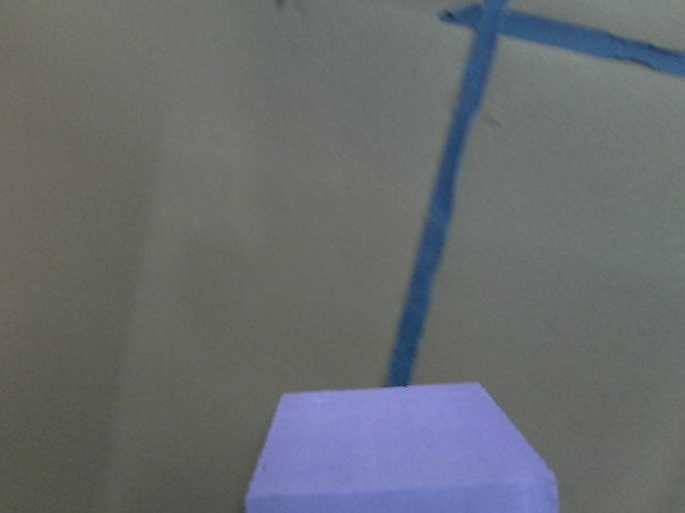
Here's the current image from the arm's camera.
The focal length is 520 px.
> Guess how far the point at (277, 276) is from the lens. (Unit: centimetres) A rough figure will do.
22 centimetres
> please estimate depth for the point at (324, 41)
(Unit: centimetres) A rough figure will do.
21 centimetres
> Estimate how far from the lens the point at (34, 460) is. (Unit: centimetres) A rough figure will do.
23 centimetres
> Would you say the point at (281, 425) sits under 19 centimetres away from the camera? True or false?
true
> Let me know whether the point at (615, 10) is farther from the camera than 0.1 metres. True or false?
true
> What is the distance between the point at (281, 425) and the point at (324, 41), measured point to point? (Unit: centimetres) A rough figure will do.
16 centimetres
